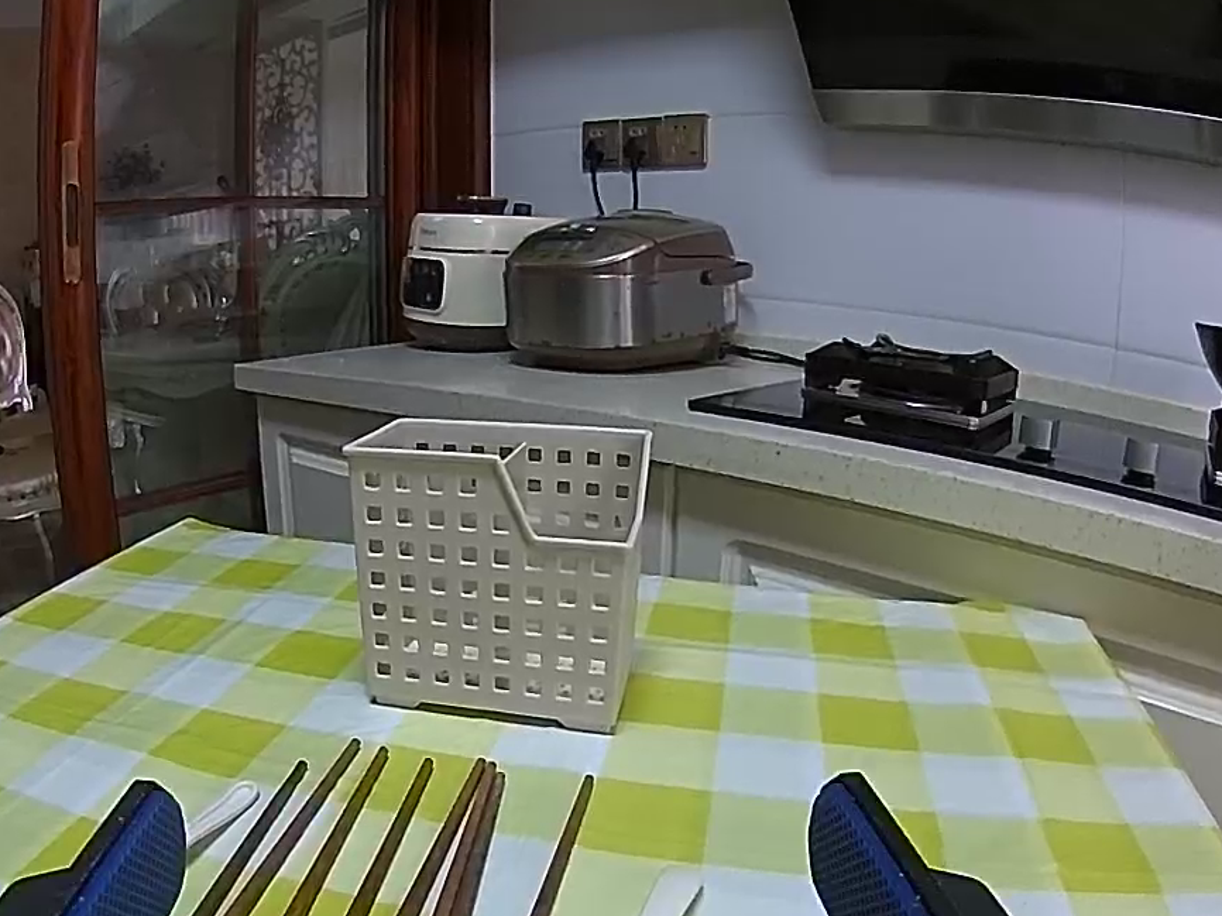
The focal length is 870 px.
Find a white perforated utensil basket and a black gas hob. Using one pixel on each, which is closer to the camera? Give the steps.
White perforated utensil basket: pixel (495, 542), depth ≈ 43.2 cm
Black gas hob: pixel (1044, 441), depth ≈ 64.7 cm
Compare the depths: 43.2 < 64.7
Closer to the camera: white perforated utensil basket
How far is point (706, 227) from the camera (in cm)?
112.5
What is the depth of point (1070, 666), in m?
0.51
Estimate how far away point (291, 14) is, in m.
1.35
